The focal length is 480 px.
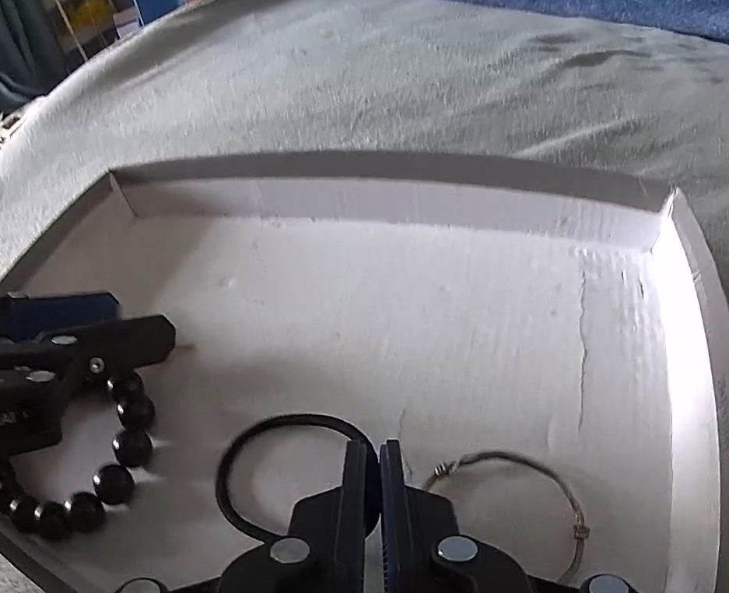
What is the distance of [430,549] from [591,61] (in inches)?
16.43

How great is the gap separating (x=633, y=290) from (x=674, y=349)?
33mm

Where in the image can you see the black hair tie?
(264,445)

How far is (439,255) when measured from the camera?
19.6cm

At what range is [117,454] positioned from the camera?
14.2cm

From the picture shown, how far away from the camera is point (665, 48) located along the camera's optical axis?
1.317 feet

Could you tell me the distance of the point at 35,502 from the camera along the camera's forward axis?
132mm

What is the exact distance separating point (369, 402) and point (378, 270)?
6.2 cm

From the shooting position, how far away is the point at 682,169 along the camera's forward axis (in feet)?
0.765

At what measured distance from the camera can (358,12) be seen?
56.1 centimetres

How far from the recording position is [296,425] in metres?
0.152

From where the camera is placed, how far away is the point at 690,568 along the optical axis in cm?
8.7

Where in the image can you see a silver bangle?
[530, 493]

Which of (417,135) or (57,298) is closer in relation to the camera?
(57,298)

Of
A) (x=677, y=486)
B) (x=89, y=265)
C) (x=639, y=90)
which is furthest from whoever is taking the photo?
(x=639, y=90)

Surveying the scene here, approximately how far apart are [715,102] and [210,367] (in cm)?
41.7

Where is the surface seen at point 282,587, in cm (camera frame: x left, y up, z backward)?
(1.3, -4.6, -6.5)

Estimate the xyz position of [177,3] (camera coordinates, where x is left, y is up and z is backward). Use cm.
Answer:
(72.1, 116.3, -152.0)

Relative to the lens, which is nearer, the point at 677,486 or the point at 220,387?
the point at 677,486
